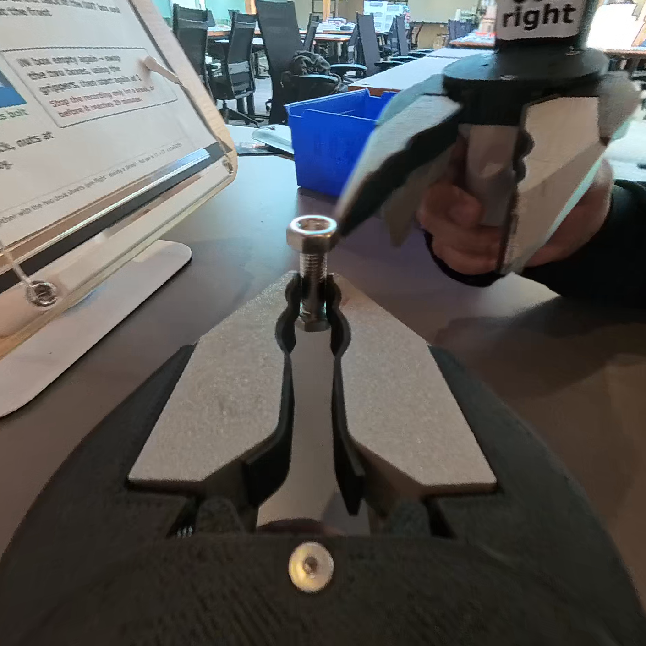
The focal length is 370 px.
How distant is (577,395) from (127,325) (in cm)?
31.8

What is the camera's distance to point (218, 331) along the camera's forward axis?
100 mm

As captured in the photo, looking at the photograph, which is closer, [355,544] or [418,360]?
[355,544]

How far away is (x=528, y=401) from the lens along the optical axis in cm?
23.9

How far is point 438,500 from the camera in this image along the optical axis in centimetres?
6.3

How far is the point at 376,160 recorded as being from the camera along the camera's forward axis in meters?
0.15

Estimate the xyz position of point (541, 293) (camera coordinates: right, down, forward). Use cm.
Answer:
(19.7, -2.8, 33.8)

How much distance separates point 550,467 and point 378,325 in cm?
5.0

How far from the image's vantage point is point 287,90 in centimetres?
188.2

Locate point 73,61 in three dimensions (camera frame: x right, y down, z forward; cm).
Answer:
(-15.0, -15.8, 21.2)

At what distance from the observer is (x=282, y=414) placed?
77 millimetres

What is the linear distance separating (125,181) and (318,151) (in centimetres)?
29.3

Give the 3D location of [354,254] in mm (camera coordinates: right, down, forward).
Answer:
(31, -72, 378)

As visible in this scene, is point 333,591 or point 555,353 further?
point 555,353

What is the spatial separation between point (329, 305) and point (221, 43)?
4327 mm

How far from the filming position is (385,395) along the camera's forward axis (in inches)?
3.23

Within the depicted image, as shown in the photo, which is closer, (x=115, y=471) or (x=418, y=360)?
(x=115, y=471)

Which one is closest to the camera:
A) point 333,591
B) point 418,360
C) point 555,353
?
point 333,591

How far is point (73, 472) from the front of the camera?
6.6cm

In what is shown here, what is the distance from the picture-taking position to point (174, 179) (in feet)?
0.83

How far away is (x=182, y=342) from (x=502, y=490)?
0.24 meters

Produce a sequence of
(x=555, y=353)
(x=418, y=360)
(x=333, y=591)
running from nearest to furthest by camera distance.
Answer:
(x=333, y=591)
(x=418, y=360)
(x=555, y=353)

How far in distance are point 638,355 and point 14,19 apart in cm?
44.5
